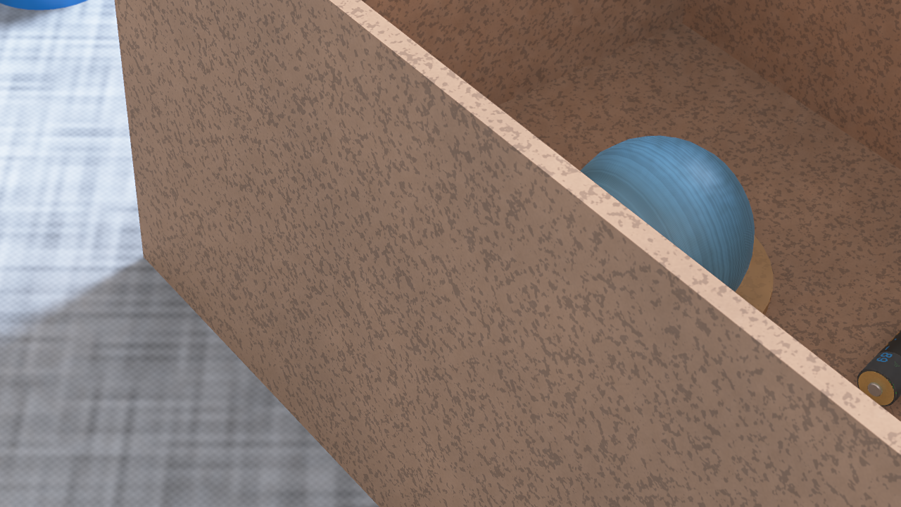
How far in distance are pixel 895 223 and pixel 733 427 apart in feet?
0.959

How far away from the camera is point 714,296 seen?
349 mm

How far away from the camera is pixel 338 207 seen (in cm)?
46.6

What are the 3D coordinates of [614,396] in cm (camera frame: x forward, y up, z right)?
(39.1, -3.2, 3.7)

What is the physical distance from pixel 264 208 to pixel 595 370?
0.148 metres

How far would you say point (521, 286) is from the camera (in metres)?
0.405

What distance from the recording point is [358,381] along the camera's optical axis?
1.642 feet

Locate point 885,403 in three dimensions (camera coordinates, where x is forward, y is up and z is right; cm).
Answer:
(55.6, -4.8, 14.0)

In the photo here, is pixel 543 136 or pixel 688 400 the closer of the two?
pixel 688 400

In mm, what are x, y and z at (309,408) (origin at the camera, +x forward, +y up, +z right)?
(539, -48, -44)

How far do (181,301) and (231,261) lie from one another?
0.054 meters

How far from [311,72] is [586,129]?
233 mm

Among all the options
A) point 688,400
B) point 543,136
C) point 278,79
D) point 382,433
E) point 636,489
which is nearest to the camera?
point 688,400

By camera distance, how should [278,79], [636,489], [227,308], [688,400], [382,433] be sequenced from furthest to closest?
[227,308]
[382,433]
[278,79]
[636,489]
[688,400]

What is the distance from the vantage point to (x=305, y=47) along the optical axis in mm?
445

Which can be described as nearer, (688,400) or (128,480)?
(688,400)

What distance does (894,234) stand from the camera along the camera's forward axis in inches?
24.56

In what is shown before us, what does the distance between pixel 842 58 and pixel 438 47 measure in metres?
0.154

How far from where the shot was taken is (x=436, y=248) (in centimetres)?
43.1

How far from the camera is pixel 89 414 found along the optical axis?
1.802ft

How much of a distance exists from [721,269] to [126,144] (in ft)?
0.786

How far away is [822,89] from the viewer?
66.9 cm
